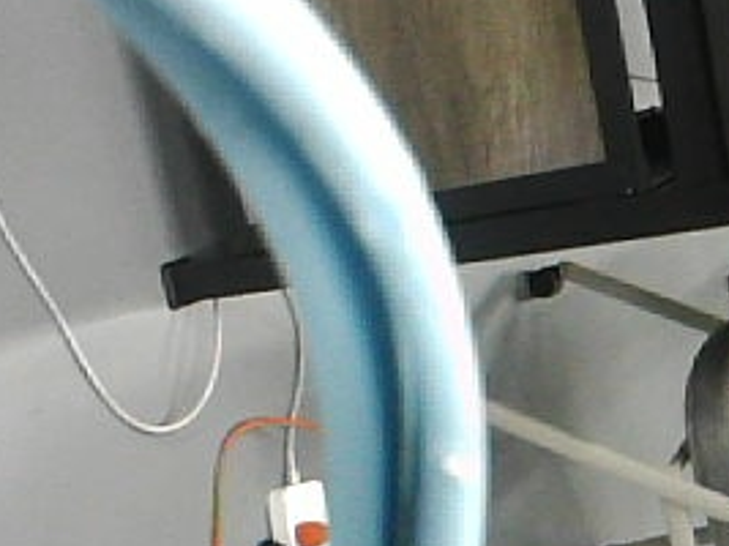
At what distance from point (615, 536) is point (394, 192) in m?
2.498

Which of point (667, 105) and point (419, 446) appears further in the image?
point (667, 105)

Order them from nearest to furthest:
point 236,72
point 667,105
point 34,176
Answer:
point 236,72
point 667,105
point 34,176

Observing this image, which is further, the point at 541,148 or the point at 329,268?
the point at 541,148

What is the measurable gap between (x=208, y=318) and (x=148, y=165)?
0.192m

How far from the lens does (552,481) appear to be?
7.531 feet

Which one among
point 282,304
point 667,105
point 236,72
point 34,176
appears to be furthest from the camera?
point 282,304

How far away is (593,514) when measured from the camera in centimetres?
241.4

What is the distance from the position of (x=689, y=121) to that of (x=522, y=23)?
0.646 ft

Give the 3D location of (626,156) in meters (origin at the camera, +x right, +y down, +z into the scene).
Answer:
(0.238, -0.105, 1.227)

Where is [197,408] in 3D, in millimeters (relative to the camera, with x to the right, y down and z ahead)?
(-191, 156, 1543)

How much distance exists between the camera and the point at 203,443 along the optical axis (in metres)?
1.541

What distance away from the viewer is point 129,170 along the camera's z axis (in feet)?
4.899

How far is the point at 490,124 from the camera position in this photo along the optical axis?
1.298 m

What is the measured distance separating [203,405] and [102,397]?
16.0cm

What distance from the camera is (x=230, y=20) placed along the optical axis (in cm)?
7.9

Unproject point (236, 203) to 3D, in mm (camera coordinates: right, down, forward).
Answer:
(-151, -81, 1594)

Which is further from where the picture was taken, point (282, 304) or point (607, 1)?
point (282, 304)

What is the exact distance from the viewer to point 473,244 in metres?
1.346

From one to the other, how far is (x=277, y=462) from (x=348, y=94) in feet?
5.234

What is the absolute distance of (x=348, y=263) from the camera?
0.085 meters

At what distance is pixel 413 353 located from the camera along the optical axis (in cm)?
8.6
